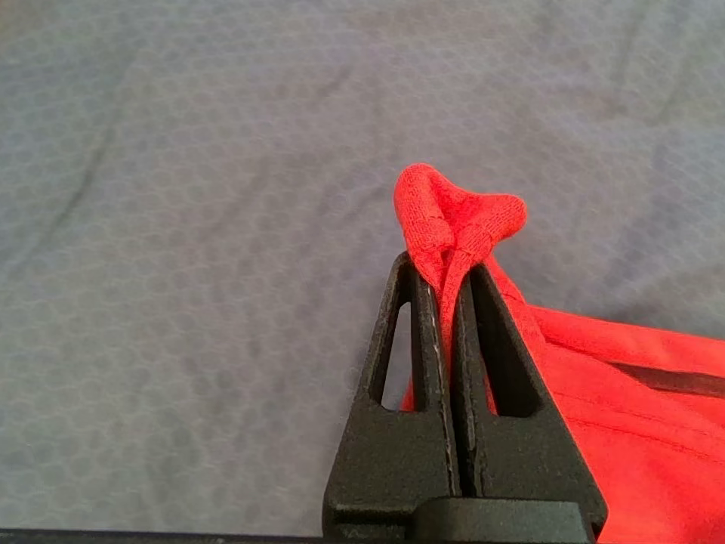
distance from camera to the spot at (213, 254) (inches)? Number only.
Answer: 7.0
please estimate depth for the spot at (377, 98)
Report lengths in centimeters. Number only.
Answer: 20.2
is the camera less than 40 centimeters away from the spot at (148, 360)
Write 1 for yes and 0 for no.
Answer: 1
